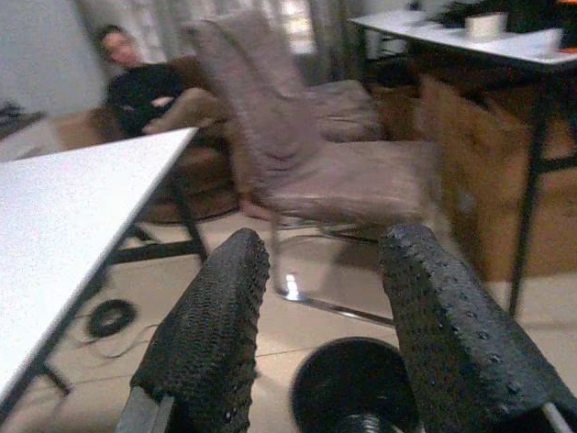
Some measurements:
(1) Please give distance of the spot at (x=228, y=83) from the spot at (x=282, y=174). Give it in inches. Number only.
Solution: 11.5
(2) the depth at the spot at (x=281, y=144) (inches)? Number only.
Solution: 43.4
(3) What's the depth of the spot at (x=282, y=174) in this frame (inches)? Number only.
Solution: 43.1
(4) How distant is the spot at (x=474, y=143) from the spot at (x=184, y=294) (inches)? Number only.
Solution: 46.4
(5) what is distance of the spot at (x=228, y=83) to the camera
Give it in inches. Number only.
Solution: 38.3
